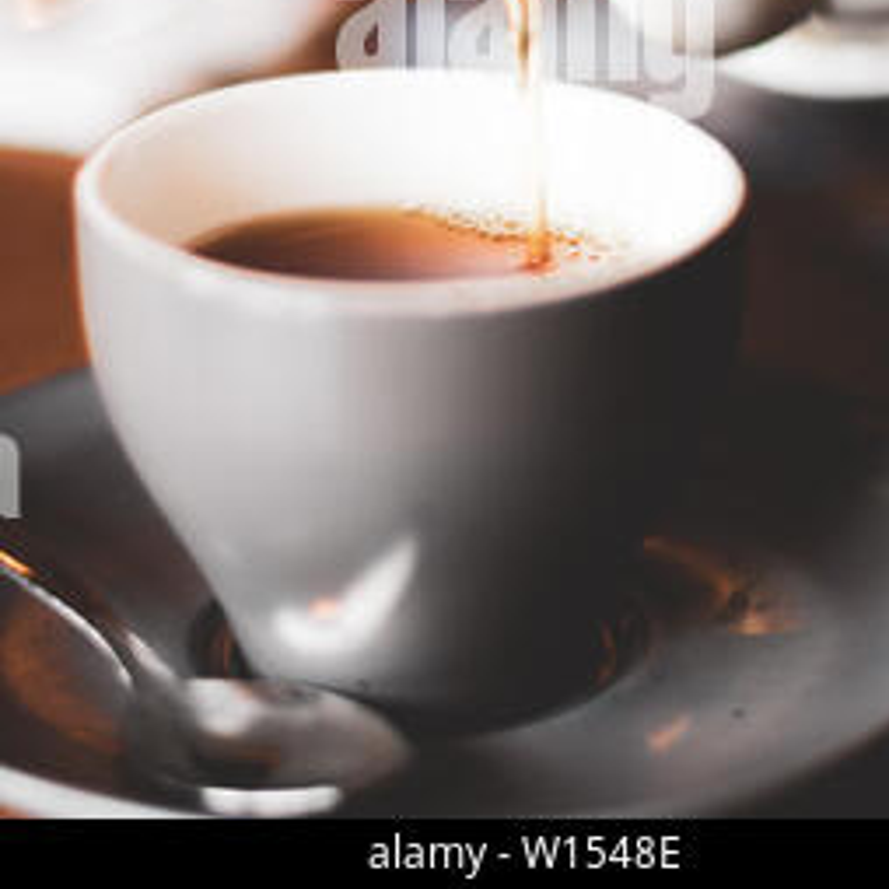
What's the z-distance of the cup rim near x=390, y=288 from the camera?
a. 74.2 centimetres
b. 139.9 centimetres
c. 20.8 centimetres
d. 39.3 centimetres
d. 39.3 centimetres

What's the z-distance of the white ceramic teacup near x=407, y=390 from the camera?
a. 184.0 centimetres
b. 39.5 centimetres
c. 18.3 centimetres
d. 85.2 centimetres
b. 39.5 centimetres

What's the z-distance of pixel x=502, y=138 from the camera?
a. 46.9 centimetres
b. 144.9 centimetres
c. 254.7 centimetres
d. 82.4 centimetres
a. 46.9 centimetres

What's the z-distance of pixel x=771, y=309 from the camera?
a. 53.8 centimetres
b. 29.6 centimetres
a. 53.8 centimetres

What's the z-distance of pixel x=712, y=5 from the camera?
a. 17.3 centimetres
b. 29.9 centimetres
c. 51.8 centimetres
c. 51.8 centimetres

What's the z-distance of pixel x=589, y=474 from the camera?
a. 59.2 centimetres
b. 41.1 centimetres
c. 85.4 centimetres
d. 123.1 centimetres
b. 41.1 centimetres

